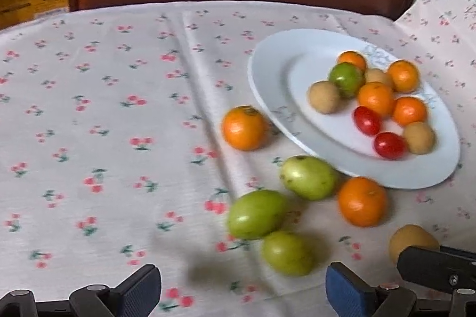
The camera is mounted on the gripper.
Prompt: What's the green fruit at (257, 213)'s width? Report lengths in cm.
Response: 3.1 cm

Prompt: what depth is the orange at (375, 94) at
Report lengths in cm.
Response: 26.9 cm

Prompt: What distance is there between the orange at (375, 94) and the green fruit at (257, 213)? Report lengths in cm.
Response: 15.7 cm

